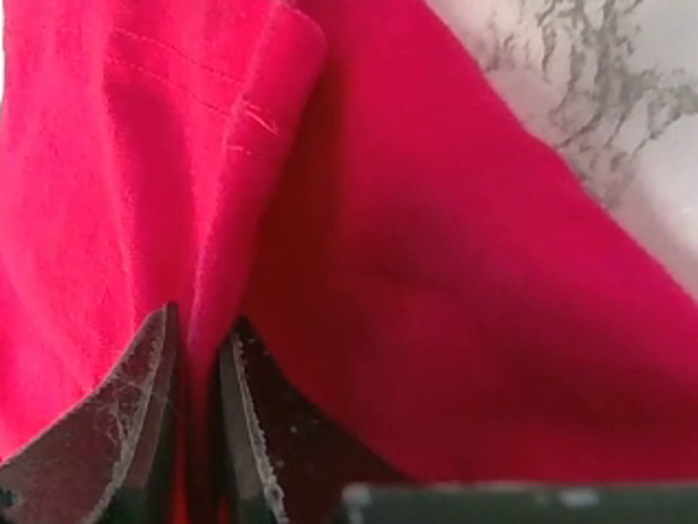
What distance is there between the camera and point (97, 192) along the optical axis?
19.8cm

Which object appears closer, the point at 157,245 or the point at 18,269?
the point at 157,245

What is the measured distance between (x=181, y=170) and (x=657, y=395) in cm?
9.6

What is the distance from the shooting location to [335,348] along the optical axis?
0.14 m

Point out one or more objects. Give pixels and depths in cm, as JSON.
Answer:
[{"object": "crimson cloth", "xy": [172, 124], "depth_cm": 16.9}]

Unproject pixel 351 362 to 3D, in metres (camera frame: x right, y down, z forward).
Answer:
(0.000, 0.016, 0.139)

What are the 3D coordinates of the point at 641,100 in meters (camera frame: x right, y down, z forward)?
(0.035, -0.020, 0.111)

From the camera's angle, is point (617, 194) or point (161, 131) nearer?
point (617, 194)

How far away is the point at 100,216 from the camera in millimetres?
198

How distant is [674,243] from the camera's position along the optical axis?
11.0 centimetres

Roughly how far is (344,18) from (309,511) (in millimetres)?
88

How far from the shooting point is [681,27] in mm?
106

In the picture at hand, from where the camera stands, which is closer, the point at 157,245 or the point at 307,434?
the point at 307,434

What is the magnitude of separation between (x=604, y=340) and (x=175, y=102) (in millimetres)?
96

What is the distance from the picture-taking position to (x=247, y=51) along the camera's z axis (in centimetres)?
14.8

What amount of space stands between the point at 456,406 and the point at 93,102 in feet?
0.37

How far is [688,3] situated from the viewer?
0.11 meters

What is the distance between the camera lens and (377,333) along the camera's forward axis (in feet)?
0.45
